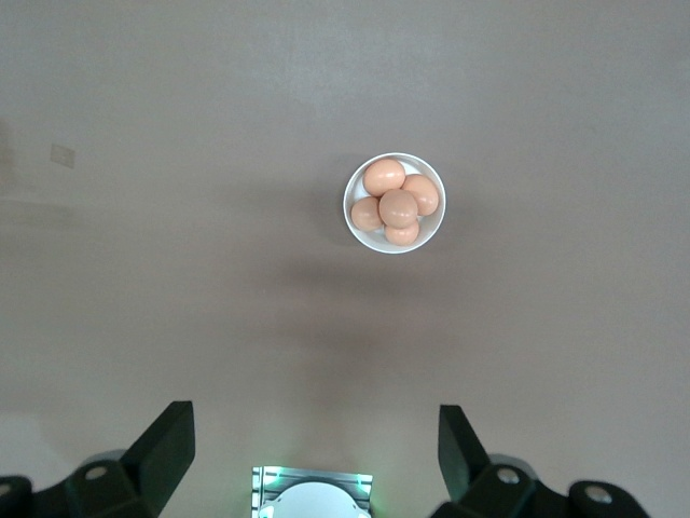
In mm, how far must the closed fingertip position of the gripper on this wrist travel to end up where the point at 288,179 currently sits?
403

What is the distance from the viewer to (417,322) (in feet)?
1.94

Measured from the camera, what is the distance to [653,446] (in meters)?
0.66

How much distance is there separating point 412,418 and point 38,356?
0.57 m

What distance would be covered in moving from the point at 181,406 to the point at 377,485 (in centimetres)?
64.7

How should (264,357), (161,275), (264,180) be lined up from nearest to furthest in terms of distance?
(264,180), (161,275), (264,357)

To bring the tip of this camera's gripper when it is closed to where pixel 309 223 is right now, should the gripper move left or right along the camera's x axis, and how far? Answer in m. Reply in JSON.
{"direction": "left", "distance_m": 0.038}

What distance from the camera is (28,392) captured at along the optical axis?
64.0 centimetres

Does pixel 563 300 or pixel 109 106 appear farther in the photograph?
pixel 563 300

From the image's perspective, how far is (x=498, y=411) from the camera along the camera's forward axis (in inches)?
25.17

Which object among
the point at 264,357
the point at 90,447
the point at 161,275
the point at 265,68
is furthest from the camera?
the point at 90,447

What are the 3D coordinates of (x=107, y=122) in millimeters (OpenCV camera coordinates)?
(-294, -169, 506)

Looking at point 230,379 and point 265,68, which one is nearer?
point 265,68

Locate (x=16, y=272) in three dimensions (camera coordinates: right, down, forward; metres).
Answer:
(-0.459, 0.016, 0.573)

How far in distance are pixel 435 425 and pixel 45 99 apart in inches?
27.24

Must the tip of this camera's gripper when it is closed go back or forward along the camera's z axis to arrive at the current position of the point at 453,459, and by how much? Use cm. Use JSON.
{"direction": "back", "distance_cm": 3.6}

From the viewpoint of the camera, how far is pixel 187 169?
1.720 ft

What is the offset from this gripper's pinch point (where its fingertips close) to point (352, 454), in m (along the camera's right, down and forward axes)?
(0.018, 0.254, 0.508)

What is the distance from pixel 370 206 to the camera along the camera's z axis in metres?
0.49

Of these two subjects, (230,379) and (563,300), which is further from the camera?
(230,379)

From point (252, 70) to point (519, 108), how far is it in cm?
31.8

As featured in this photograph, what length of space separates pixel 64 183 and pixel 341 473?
0.59m

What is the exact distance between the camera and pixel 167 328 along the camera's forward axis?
600mm

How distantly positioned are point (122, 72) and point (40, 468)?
0.65m

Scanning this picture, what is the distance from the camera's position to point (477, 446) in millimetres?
118

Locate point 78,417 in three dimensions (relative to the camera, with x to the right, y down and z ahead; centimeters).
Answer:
(-42.7, 24.8, 65.5)

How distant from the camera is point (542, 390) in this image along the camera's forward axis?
0.62 metres
